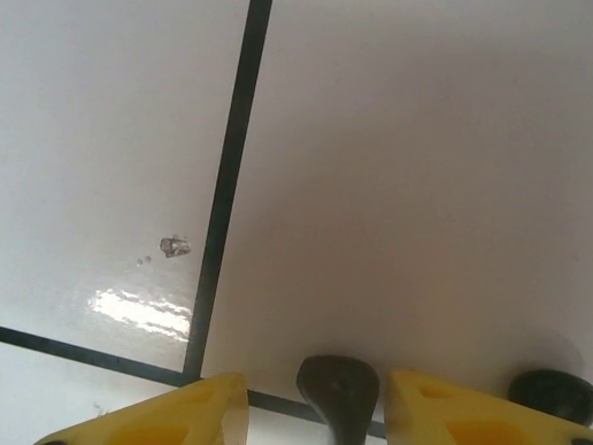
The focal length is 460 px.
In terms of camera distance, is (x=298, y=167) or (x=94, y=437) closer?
(x=94, y=437)

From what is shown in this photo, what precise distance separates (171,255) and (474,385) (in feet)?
0.224

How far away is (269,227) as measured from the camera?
0.089m

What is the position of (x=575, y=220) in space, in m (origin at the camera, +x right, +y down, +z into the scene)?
(0.052, 0.000, 0.083)

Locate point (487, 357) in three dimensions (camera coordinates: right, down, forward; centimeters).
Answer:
(3.9, 2.8, 9.2)

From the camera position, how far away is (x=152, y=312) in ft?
0.315

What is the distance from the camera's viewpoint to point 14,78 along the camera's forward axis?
8.7 centimetres

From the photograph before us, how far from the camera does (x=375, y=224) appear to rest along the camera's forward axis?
0.087 m

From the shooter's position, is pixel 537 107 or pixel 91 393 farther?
pixel 91 393

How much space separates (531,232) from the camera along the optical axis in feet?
0.278

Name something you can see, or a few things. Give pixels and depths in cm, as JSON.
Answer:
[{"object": "black earbud", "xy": [338, 406], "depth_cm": 8.7}]

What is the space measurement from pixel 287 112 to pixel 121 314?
2.17 inches

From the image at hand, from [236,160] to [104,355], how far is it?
5.3cm

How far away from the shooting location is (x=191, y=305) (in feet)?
0.311

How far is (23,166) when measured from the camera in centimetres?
9.1

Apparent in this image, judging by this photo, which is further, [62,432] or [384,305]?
[384,305]

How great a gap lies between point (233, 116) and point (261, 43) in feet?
0.046

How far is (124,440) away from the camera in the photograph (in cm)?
6.9
